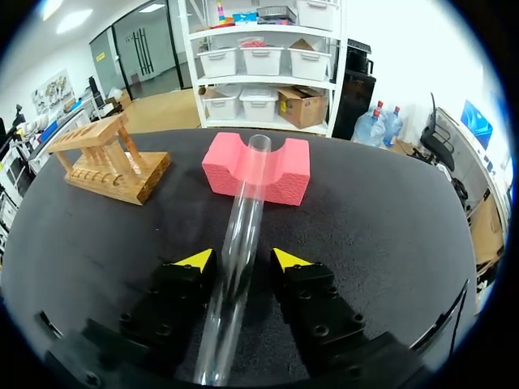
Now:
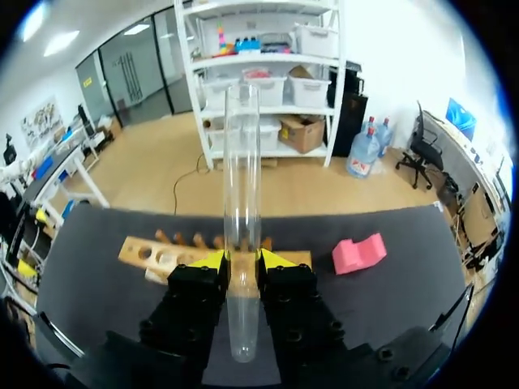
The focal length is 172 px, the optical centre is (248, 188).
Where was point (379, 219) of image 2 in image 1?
[327, 145]
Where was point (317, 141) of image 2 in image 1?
[317, 117]
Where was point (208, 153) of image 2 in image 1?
[204, 122]
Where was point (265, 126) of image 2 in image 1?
[260, 95]
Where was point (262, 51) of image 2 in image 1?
[259, 23]
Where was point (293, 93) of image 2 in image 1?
[290, 63]
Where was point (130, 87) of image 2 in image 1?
[142, 62]
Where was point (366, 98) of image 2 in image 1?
[374, 79]
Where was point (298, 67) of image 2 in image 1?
[299, 41]
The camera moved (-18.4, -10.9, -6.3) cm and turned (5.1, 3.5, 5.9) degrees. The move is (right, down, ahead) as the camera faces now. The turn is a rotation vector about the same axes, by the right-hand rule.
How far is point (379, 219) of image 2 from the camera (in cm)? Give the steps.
In image 1: (327, 145)
Lens distortion: too large to triangulate
Estimated depth ~ 27.3 cm
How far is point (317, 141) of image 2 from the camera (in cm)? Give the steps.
In image 1: (317, 117)
Lens distortion: too large to triangulate
Estimated depth ~ 143.8 cm
